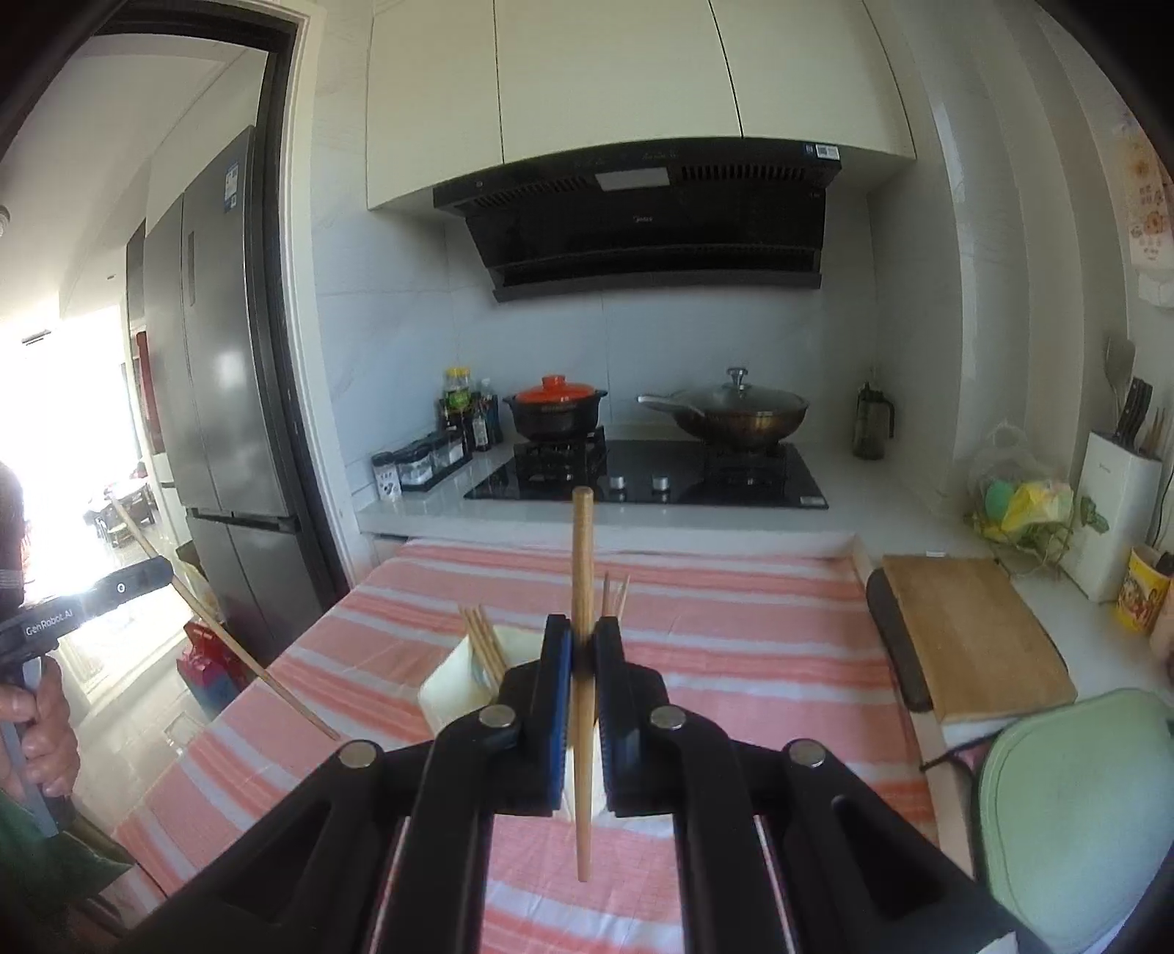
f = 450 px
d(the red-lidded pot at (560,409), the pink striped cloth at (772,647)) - 0.670 metres
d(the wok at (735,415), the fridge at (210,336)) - 1.299 metres
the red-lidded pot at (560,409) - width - 0.201 metres
